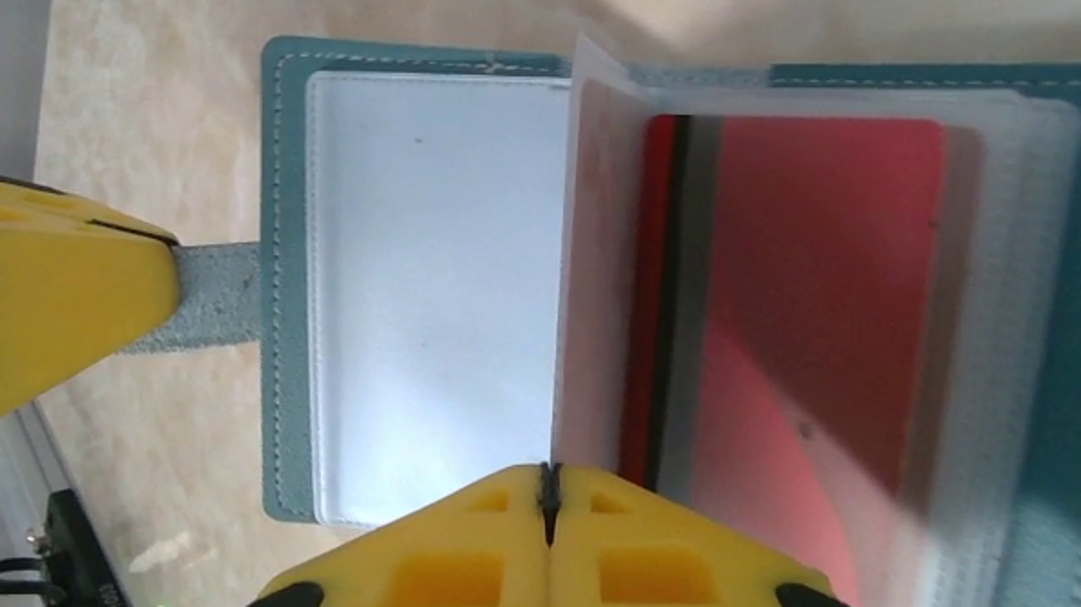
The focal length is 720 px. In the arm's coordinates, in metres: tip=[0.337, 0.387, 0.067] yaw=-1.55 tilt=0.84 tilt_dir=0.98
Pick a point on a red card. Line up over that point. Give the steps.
Red card: pixel (804, 301)
Going straight down, the gripper lands at: (694, 443)
Error right in the image ≈ 0.020 m
Error up in the image ≈ 0.026 m
Image right, in the arm's axes = (cos(yaw), sin(yaw)) = (cos(-1.55), sin(-1.55)) = (0.021, -1.000)
Image up, in the arm's axes = (-sin(yaw), cos(yaw)) = (1.000, 0.021)
Move = error right × image right + error up × image up = 0.020 × (0.021, -1.000) + 0.026 × (1.000, 0.021) = (0.026, -0.019) m
New position = tip + move = (0.337, 0.387) + (0.026, -0.019) = (0.363, 0.368) m
Distance to move = √(0.026² + (-0.019)²) = 0.032 m
Already lined up (within 0.02 m)? 0.032 ≥ 0.02, so no
